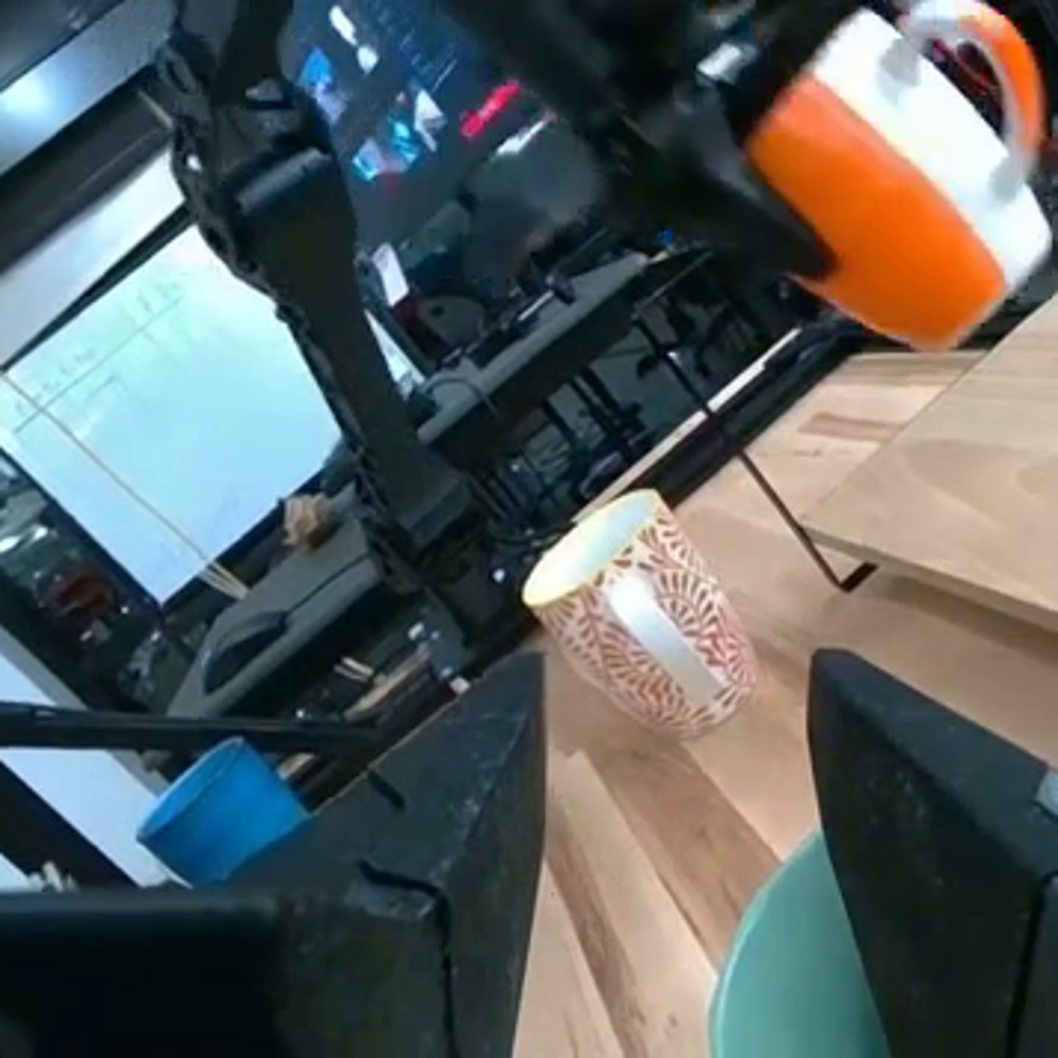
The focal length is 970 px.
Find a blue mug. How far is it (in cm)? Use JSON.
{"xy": [226, 810], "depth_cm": 62.3}
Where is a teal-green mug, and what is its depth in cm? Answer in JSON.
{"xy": [792, 1009], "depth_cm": 19.6}
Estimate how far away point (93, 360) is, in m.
3.25
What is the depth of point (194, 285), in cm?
328.3
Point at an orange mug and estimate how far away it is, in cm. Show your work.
Location: (878, 152)
Endpoints: (815, 61), (1029, 274)
Span in the image = √((1029 - 815)² + (274 - 61)²) = 302 px
Physical span ≈ 10.6 cm
Distance = focal length × physical span / span in the image = 970 × 10.6 / 302 = 34.0 cm
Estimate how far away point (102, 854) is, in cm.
74.7
